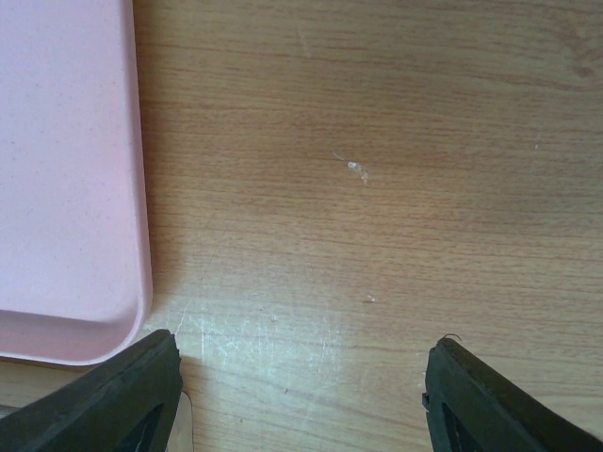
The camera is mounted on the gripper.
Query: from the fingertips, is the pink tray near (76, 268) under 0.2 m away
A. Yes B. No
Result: A.
